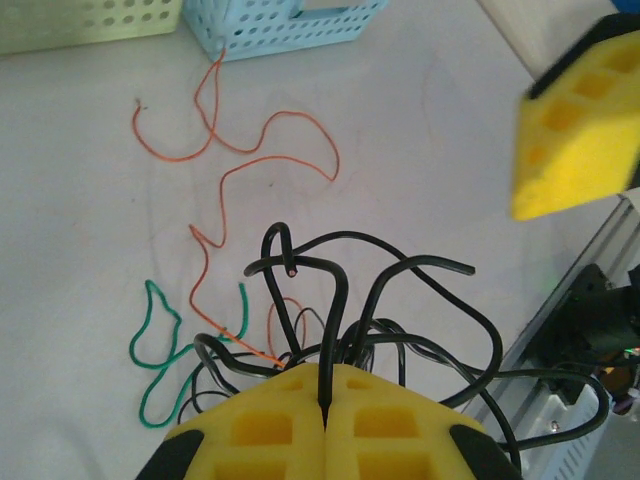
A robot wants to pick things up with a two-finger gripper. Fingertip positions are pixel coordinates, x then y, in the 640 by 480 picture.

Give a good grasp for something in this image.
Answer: [[200, 387], [237, 343]]

